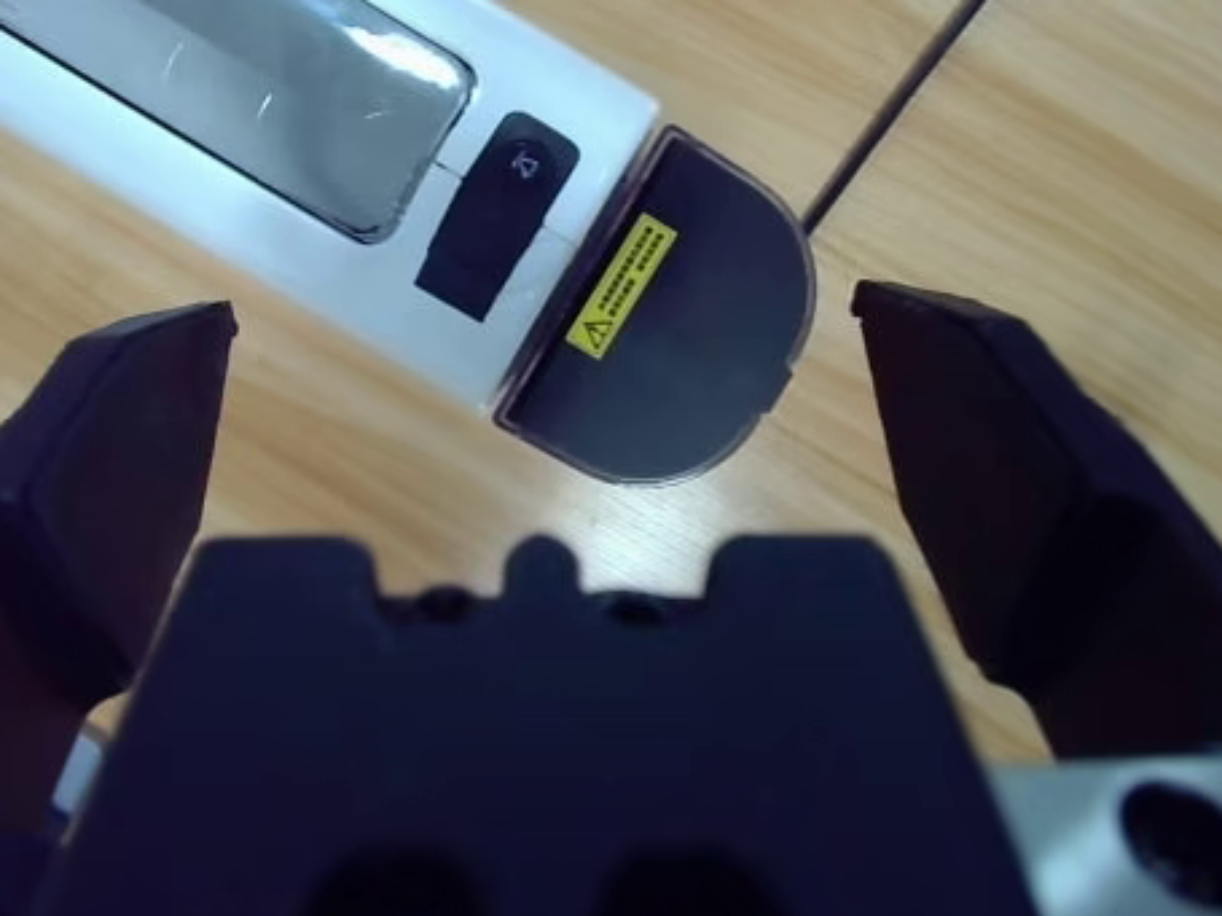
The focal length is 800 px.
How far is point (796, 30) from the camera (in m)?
0.403
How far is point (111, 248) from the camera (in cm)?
41.3
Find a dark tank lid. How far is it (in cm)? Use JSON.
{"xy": [680, 312], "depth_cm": 24.0}
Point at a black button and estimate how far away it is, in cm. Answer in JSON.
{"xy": [492, 202], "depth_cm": 18.7}
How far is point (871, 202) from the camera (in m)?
0.404
